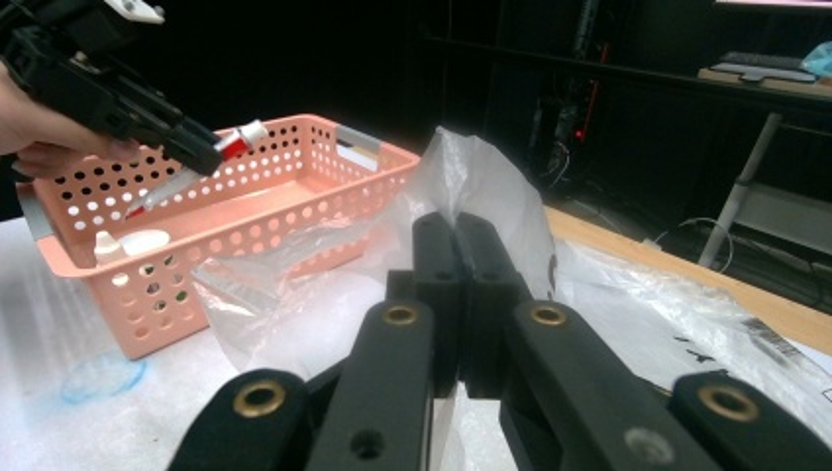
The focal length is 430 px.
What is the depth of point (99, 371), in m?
0.283
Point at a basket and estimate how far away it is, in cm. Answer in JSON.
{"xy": [318, 173], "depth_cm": 53.8}
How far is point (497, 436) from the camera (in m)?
0.248
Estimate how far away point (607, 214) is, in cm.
182.2
